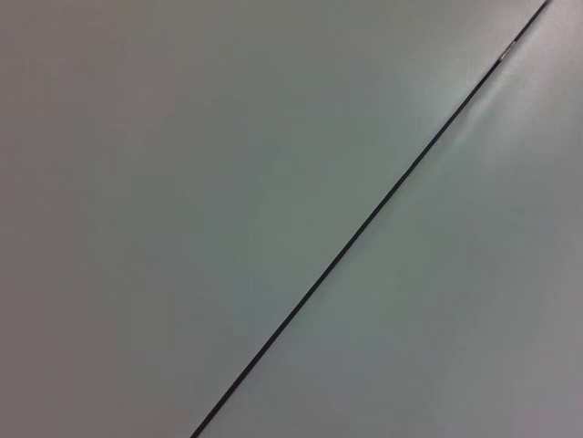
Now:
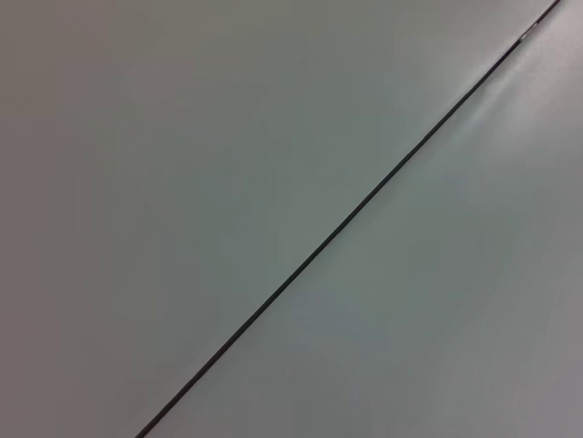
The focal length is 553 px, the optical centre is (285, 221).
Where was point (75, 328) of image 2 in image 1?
[85, 383]
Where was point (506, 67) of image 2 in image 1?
[486, 88]
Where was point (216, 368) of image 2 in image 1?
[224, 410]
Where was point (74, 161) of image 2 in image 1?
[74, 218]
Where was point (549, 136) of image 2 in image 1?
[533, 153]
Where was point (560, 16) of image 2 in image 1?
[537, 34]
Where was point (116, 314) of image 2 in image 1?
[124, 365]
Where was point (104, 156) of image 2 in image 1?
[103, 210]
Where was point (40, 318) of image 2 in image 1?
[51, 374]
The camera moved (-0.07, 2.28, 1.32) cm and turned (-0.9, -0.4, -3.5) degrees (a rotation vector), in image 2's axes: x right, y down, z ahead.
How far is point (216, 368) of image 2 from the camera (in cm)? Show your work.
Match in image 1: (224, 410)
Lens distortion: small
With the camera's turn undone = (224, 410) rotated by (0.9, 0.4, 3.5) degrees = (217, 396)
Shift in y = 396 − 368 = 28 px
Pixels from centre = 396 − 221 = 175 px
Depth = (focal length × move down − pixels from centre × move ahead) ÷ shift = (553 × 2.28 − 175 × 1.32) ÷ 28 = (1260.84 − 231) ÷ 28 = 1029.84 ÷ 28 = 36.8 cm
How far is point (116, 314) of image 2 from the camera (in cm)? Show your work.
Match in image 1: (124, 365)
Lens distortion: small
With the camera's turn undone = (124, 365) rotated by (0.9, 0.4, 3.5) degrees = (121, 346)
Shift in y = 346 − 314 = 32 px
Pixels from centre = 346 − 221 = 125 px
Depth = (focal length × move down − pixels from centre × move ahead) ÷ shift = (553 × 2.28 − 125 × 1.32) ÷ 32 = (1260.84 − 165) ÷ 32 = 1095.84 ÷ 32 = 34.2 cm
